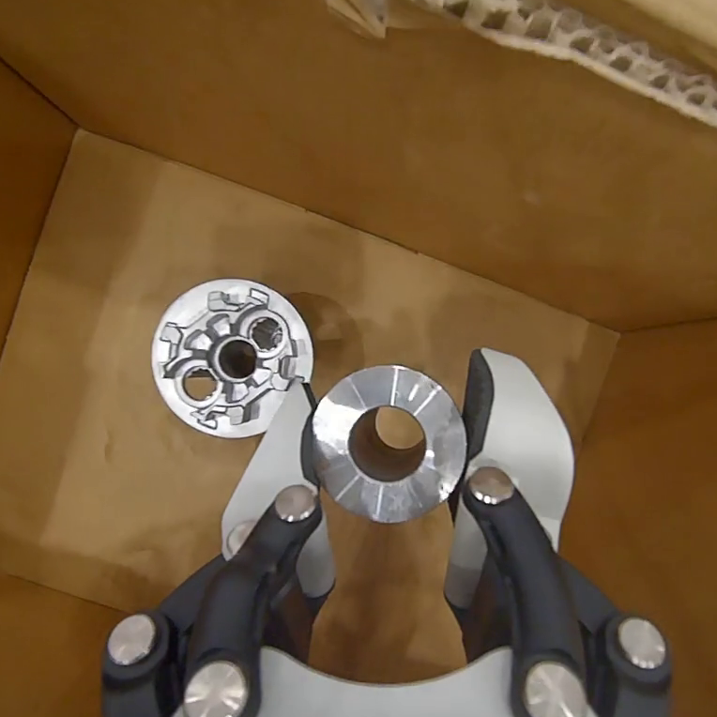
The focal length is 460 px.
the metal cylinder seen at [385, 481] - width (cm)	3
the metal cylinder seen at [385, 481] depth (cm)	10
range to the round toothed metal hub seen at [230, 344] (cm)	17
